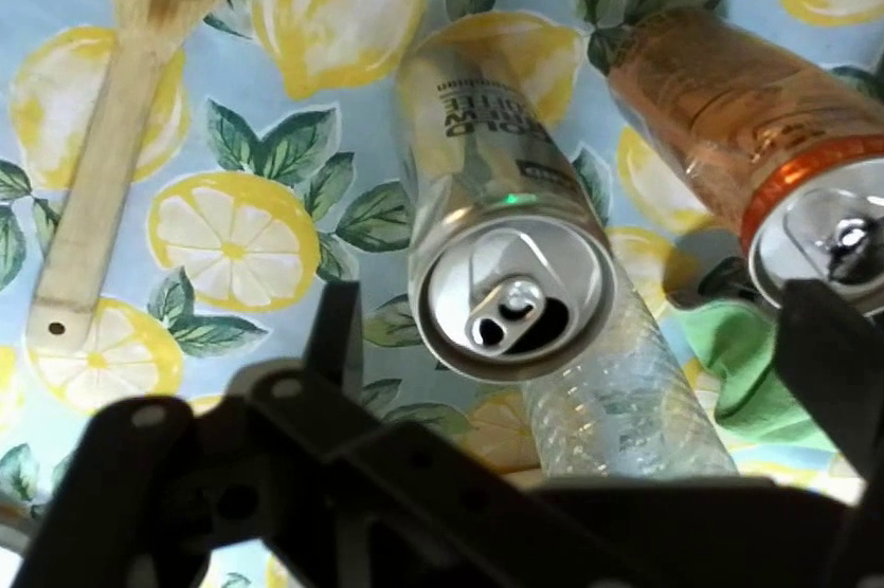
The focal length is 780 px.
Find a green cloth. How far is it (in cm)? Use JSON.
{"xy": [732, 332], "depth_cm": 38.6}
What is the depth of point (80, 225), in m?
0.35
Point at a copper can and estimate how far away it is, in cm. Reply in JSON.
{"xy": [811, 168], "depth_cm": 19.7}
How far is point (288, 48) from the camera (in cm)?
32.0
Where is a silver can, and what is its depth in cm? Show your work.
Position in the image: (510, 256)
Endpoints: (415, 219), (590, 207)
Span in the image = √((590 - 415)² + (219 - 207)²) = 175 px
True span ≈ 4.7 cm
Depth = focal length · true span / span in the image = 780 · 4.7 / 175 = 20.9 cm
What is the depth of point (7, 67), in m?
0.32
